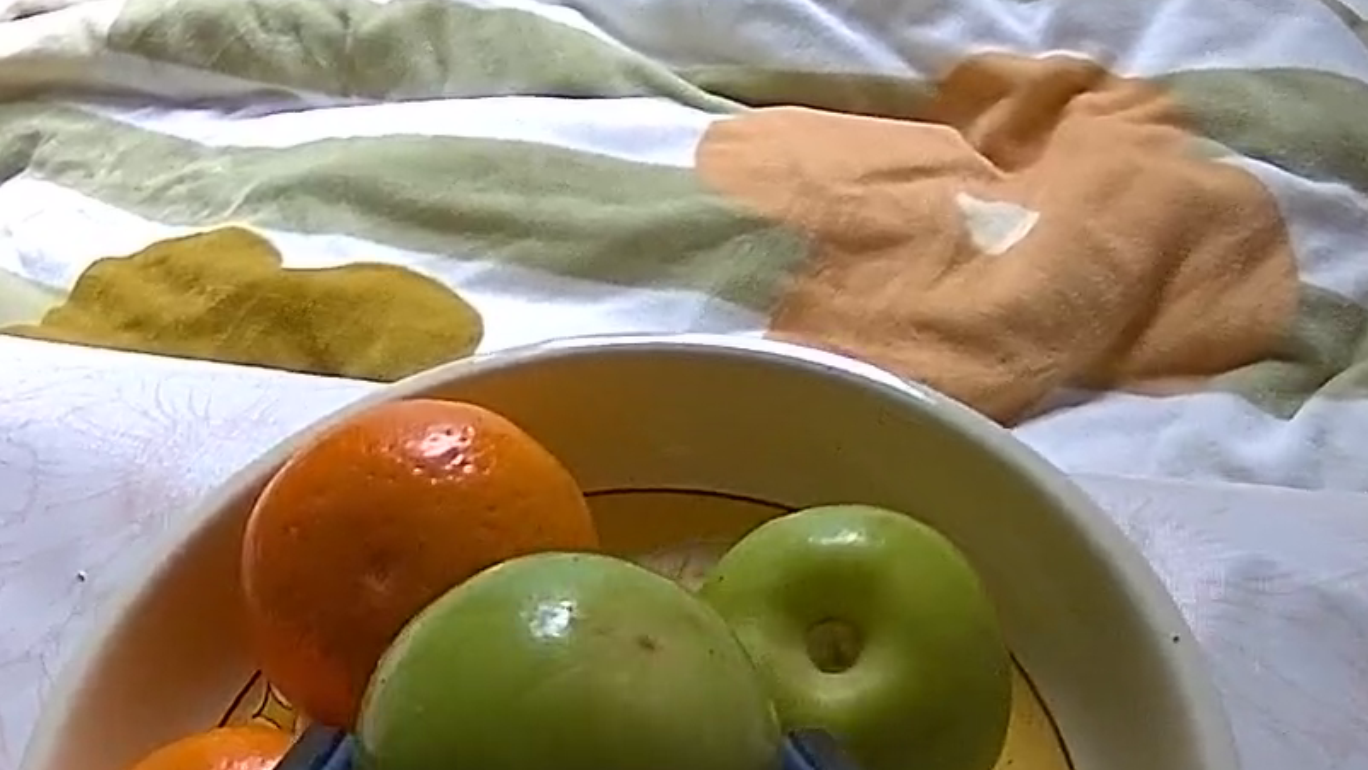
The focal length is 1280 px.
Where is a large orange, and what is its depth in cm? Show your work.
Position in the image: (420, 494)
Edges: (253, 641), (531, 437)
Span in the image = sqrt((531 - 253)**2 + (641 - 437)**2) = 345 px
Actual span ~ 5.9 cm
Depth = focal length * actual span / span in the image = 1280 * 5.9 / 345 = 21.9 cm
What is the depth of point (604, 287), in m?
0.572
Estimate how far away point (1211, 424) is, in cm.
47.7
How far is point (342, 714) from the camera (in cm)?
20.2
